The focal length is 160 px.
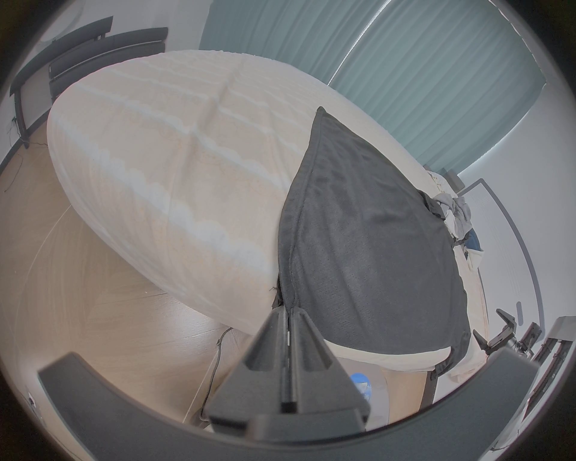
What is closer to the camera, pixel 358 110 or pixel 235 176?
pixel 235 176

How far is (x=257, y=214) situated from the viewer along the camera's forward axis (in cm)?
11.8

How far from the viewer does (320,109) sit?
29.8cm

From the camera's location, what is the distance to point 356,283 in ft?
0.414

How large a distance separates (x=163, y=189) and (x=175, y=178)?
13mm

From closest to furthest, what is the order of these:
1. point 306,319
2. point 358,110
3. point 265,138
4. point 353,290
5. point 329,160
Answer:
point 306,319 < point 353,290 < point 265,138 < point 329,160 < point 358,110

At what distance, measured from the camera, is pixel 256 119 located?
181mm

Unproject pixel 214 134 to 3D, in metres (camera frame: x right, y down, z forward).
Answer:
(-0.075, -0.098, 0.135)

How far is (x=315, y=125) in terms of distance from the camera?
25.5 cm

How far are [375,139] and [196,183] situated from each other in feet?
2.006

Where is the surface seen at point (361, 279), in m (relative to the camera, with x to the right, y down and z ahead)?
(0.067, 0.045, 0.131)

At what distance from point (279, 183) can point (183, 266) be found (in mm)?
107

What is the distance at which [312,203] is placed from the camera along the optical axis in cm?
14.5

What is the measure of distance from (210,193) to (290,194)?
69mm

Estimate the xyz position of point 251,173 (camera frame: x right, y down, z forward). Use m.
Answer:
(-0.032, -0.052, 0.134)

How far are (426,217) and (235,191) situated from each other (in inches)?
17.40

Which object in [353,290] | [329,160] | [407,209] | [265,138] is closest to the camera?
[353,290]

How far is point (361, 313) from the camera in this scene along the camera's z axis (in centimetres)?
11.4

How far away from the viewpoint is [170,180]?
0.098 meters

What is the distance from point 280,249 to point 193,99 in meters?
0.226

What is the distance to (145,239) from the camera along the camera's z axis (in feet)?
0.284

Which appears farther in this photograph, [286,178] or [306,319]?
[286,178]

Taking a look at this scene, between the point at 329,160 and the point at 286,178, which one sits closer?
the point at 286,178
